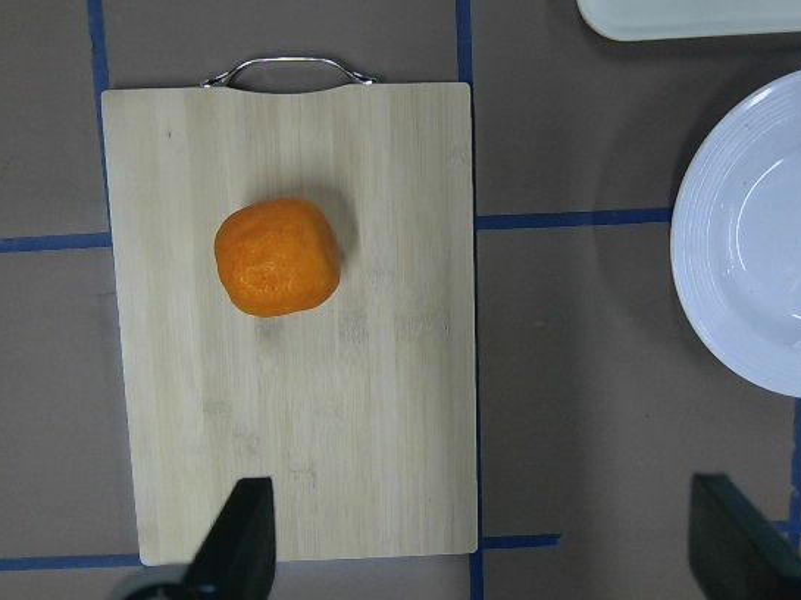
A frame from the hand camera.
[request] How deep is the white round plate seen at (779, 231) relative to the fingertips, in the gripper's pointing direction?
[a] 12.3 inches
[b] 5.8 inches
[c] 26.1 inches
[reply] a
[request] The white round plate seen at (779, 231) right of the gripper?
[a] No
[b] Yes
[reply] b
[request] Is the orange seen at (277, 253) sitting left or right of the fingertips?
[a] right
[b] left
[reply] b
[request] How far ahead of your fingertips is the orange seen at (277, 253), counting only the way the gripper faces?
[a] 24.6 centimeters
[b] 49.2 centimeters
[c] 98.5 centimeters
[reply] a
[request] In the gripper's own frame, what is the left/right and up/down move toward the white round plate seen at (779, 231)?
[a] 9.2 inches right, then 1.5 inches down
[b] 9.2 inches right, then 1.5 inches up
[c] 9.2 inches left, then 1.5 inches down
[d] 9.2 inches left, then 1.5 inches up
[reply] b
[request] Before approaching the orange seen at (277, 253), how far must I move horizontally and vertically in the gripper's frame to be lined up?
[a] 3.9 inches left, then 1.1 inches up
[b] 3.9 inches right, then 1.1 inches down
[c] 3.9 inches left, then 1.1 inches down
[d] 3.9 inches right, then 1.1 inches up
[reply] a
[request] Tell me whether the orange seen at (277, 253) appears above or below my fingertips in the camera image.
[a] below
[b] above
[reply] b
